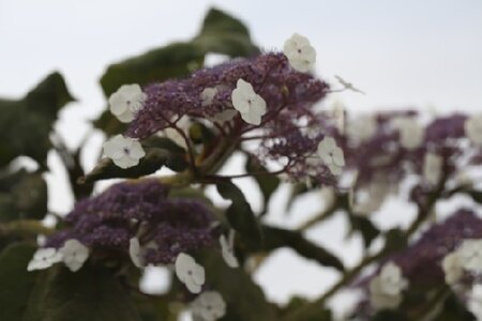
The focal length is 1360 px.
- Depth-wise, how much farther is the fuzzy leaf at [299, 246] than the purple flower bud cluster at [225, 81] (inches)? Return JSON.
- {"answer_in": 9.7}
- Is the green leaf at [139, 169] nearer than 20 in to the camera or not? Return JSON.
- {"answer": false}
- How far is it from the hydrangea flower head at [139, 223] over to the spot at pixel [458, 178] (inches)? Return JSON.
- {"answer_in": 15.0}
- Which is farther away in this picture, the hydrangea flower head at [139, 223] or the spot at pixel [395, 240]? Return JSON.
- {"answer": "spot at pixel [395, 240]"}
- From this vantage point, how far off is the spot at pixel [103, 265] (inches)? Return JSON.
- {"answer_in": 38.5}
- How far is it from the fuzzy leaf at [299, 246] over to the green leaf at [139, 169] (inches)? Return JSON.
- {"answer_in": 10.3}
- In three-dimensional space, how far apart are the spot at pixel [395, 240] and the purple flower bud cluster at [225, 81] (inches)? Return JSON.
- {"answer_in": 13.0}
